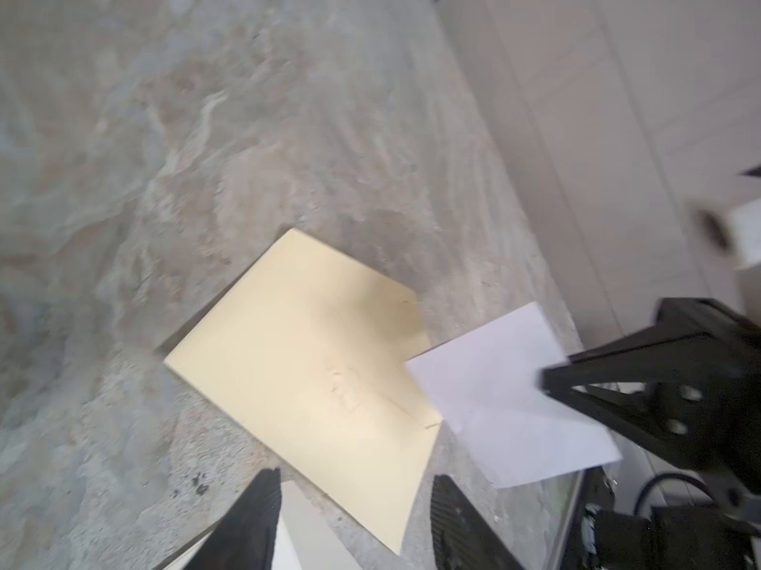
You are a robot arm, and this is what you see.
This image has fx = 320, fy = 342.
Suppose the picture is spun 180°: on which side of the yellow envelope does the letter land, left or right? Left.
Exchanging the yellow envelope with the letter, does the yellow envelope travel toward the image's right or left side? Right.
